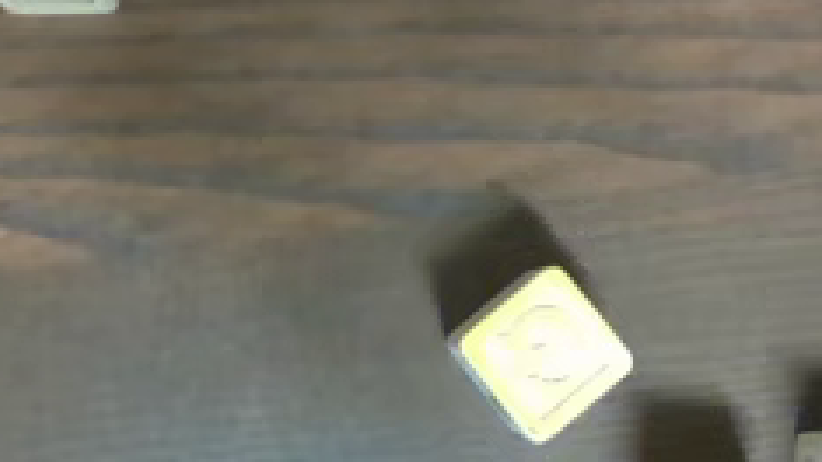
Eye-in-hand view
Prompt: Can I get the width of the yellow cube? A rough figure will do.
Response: 3cm.

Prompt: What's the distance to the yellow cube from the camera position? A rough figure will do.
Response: 26cm.

